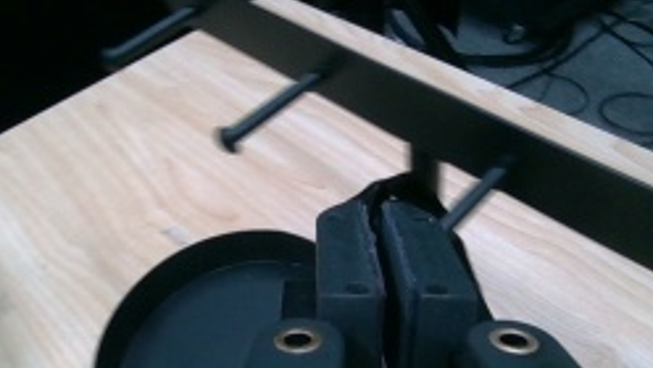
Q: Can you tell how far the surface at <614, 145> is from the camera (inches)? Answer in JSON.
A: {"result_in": 16.1}
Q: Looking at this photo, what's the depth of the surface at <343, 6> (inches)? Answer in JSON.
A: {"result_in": 61.1}
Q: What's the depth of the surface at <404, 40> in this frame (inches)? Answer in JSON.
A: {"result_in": 62.2}
